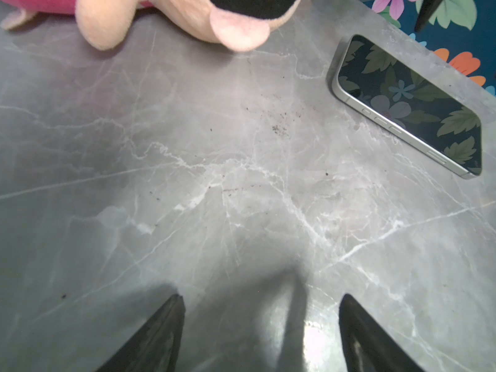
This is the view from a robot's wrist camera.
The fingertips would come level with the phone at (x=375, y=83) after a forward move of 13 centimetres.
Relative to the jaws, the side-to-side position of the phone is 10 centimetres right.
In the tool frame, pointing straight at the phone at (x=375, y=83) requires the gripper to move up.
